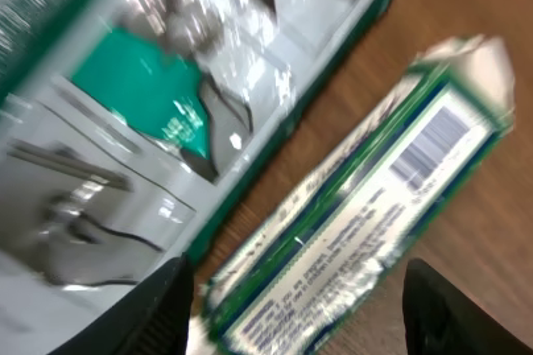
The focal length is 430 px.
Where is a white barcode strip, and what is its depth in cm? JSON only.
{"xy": [429, 148], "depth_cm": 10.9}
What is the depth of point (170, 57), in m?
0.11
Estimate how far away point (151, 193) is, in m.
0.12
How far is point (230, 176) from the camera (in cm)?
12.2
